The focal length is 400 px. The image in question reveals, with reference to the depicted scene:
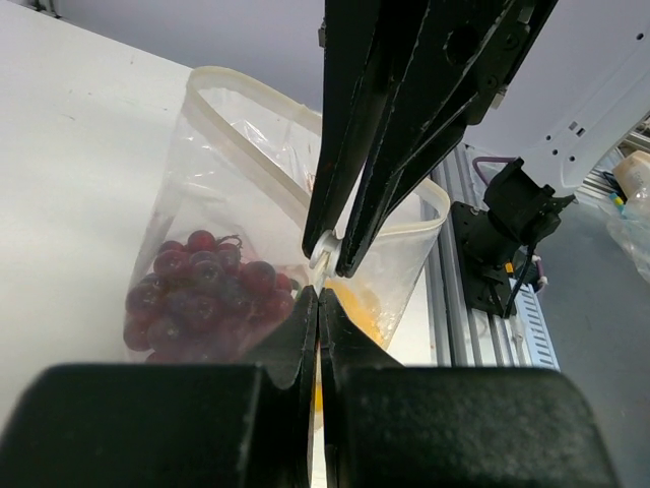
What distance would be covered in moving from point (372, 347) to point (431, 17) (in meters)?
0.083

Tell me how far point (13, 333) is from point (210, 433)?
0.376 metres

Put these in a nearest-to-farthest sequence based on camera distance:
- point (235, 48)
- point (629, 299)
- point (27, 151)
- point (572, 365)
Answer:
point (27, 151), point (572, 365), point (629, 299), point (235, 48)

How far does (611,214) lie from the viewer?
73.6cm

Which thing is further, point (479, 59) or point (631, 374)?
point (631, 374)

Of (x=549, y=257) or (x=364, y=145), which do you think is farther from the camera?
(x=549, y=257)

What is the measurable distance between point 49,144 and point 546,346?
0.643m

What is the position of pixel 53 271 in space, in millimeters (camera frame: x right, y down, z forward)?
(-249, 22, 356)

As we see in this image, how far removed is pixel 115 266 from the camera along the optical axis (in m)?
0.379

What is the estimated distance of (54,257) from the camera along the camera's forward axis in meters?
0.365

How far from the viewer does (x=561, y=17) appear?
0.609m

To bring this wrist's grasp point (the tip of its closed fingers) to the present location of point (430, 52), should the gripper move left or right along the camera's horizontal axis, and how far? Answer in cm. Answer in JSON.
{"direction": "right", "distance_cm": 2.9}

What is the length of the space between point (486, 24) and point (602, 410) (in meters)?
0.515

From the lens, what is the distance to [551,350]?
49.0 cm

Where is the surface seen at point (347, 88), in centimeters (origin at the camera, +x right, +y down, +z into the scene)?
(0.6, -4.7, 11.6)

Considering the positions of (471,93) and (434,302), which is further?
(434,302)

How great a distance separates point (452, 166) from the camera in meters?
0.715

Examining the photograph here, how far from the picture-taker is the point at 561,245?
65.0cm

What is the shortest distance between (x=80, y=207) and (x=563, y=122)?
519mm

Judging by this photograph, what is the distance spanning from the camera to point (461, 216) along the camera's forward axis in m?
0.600

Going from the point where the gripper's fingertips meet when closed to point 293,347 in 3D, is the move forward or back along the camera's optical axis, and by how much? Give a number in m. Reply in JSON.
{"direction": "back", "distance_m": 0.060}

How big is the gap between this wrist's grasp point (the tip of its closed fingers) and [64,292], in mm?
305

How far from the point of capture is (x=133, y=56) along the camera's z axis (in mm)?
620

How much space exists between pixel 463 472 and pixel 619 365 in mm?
622

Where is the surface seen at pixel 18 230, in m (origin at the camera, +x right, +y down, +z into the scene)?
(-0.292, -0.016, 0.371)

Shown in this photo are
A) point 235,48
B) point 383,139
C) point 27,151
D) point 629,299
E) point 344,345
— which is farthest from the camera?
point 235,48

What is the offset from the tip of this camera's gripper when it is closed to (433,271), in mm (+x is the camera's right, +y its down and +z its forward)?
(142, 13, 372)
